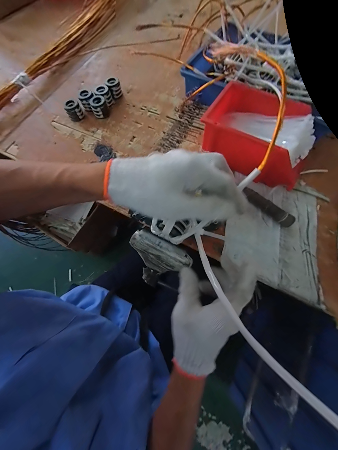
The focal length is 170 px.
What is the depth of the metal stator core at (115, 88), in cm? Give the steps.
Edge pixels: (110, 77), (120, 97)
Physical size: about 7.5 cm
Size in the image = sqrt((120 - 110)^2 + (97 - 77)^2) = 22 px
Depth = focal length * physical size / size in the image = 170 * 7.5 / 22 = 58.0 cm
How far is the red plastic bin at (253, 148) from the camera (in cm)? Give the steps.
Edge pixels: (203, 130), (303, 162)
Physical size: about 25.5 cm
Size in the image = sqrt((303 - 203)^2 + (162 - 130)^2) = 105 px
Depth = focal length * physical size / size in the image = 170 * 25.5 / 105 = 41.3 cm
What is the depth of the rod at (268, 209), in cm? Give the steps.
Edge pixels: (242, 190), (293, 224)
Physical size: about 14.3 cm
Size in the image = sqrt((293 - 242)^2 + (224 - 190)^2) = 61 px
Depth = focal length * physical size / size in the image = 170 * 14.3 / 61 = 39.9 cm
